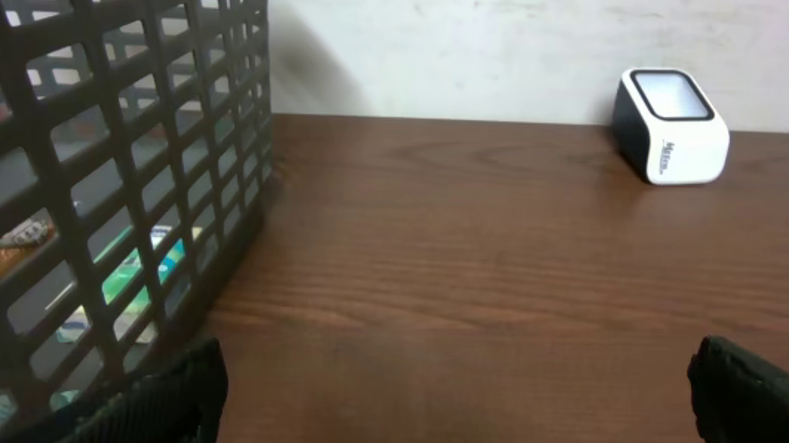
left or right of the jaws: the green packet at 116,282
Left, that's it.
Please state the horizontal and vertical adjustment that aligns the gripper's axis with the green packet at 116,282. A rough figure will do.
You'd move 0.15 meters left and 0.05 meters down.
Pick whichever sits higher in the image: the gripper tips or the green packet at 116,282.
The green packet at 116,282 is higher in the image.
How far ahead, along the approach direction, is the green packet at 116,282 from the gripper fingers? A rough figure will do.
Roughly 0.10 meters ahead of the tips.
